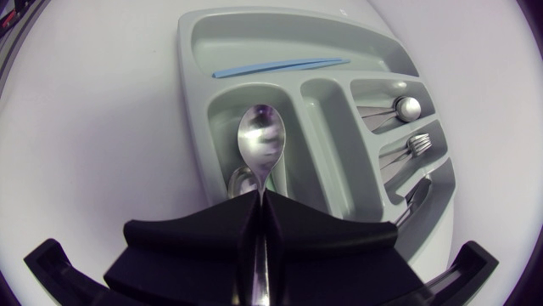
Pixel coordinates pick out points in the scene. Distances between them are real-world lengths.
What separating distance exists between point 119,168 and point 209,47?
132mm

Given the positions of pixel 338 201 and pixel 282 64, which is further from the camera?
pixel 282 64

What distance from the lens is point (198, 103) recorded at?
0.367 ft

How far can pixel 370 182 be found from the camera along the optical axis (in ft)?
0.44

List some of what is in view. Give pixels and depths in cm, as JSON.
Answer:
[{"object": "blue rod", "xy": [280, 65], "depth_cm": 18.0}, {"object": "drawer organizer", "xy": [322, 119], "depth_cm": 16.7}, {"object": "spoon", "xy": [260, 142], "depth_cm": 11.6}]

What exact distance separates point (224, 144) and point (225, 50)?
95 mm

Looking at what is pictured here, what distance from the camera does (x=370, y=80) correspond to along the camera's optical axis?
6.57 inches

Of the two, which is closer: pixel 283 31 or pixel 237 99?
pixel 237 99

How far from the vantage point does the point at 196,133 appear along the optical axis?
0.11 m

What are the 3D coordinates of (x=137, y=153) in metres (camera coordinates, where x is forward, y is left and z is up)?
(0.118, 0.092, -0.007)

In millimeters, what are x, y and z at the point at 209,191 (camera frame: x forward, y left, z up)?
(101, 30, -27)

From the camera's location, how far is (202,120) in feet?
0.36

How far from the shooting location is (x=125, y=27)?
0.458 feet

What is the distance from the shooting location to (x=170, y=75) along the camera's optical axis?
14.4 centimetres

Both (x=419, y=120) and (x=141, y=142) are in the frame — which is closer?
(x=141, y=142)

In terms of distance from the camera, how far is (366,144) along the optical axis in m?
0.14

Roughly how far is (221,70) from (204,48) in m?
0.03

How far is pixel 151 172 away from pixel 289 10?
0.632ft
